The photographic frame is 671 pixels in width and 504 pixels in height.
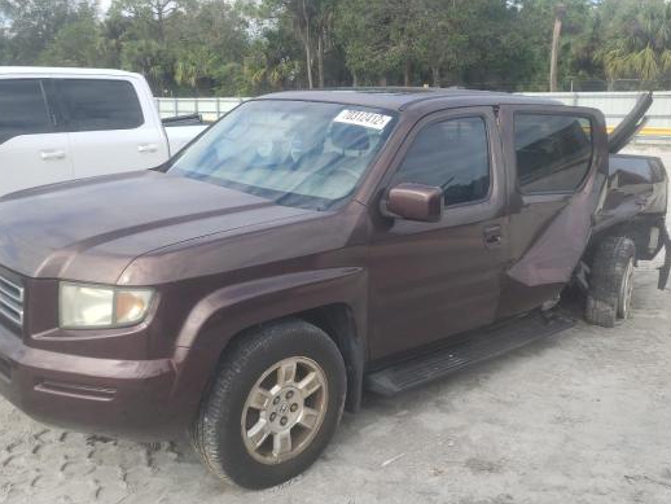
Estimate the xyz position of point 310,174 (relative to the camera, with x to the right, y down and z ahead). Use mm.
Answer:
(-129, -396, 3728)

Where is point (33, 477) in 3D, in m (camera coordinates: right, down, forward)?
(-1.39, 1.04, 3.31)

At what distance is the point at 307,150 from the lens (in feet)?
12.7

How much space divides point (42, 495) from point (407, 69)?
37.7 m

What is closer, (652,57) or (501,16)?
(652,57)

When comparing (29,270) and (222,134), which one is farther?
(222,134)

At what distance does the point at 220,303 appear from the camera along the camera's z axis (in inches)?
114

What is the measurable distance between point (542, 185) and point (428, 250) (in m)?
1.25

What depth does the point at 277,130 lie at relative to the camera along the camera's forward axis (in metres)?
4.14

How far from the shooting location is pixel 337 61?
152 ft

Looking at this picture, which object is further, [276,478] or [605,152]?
[605,152]

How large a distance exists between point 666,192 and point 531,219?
240 centimetres

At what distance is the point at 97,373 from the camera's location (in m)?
2.78

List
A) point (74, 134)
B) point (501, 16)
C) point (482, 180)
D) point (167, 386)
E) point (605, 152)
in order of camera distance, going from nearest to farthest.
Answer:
point (167, 386) < point (482, 180) < point (605, 152) < point (74, 134) < point (501, 16)

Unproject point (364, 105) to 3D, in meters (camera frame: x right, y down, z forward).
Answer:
(0.16, -0.79, 3.98)

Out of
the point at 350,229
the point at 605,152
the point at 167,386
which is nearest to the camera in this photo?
the point at 167,386

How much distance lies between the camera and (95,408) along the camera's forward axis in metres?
2.81

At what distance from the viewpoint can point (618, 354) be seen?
5.16 metres

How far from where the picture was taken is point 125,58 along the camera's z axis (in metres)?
55.5

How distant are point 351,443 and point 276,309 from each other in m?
1.03

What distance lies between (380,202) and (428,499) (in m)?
1.39

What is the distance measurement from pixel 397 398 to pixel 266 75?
4433 centimetres

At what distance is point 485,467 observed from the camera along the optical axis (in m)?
3.55
